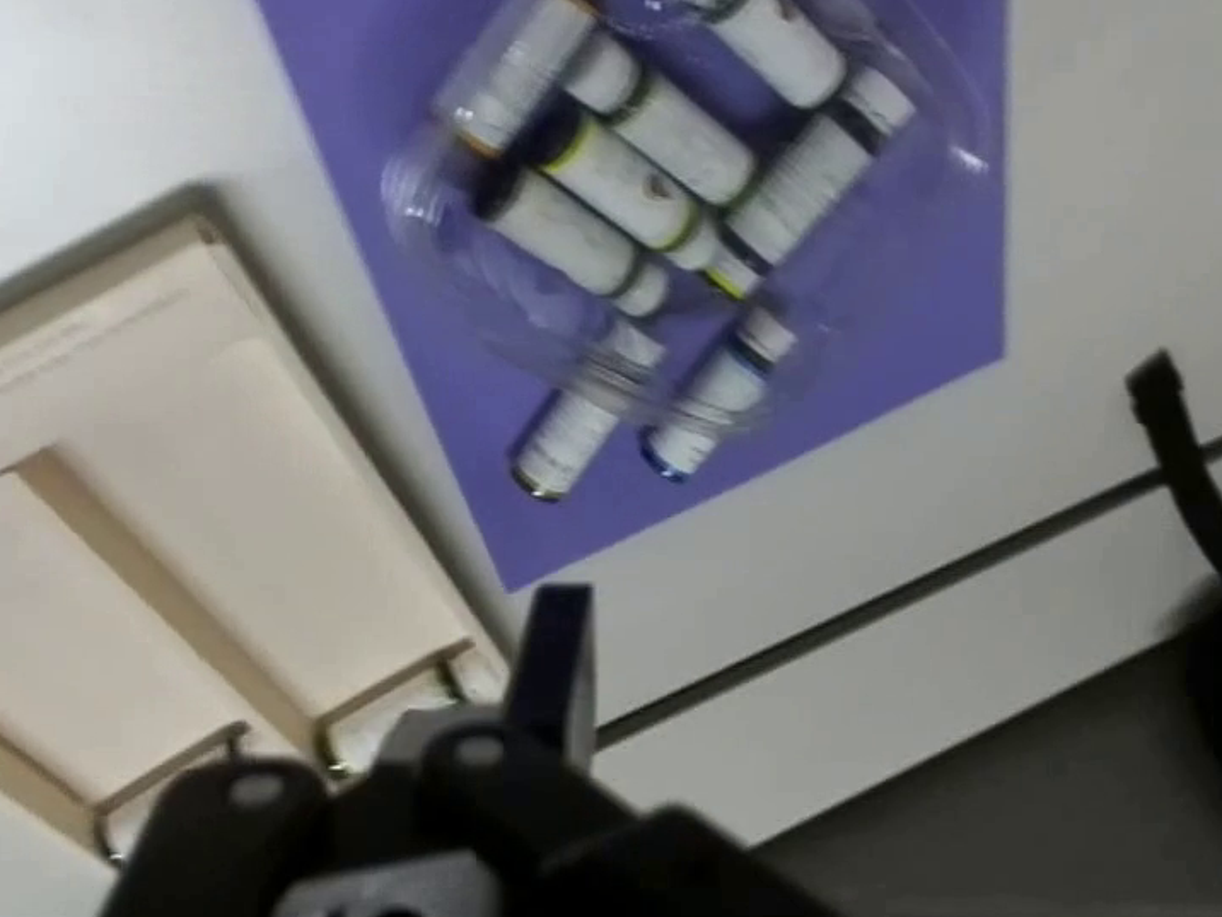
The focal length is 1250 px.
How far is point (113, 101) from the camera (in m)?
0.366
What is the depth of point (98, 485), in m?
0.432
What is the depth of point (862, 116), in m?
0.437
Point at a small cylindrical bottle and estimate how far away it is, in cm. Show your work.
Position in the image: (615, 84)
Edge pixels: (577, 57), (745, 186)
Apparent span = √((745 − 577)² + (186 − 57)²) = 212 px
Physical span ≈ 7.5 cm
Depth = focal length × physical span ÷ apparent span = 1250 × 7.5 ÷ 212 = 44.2 cm
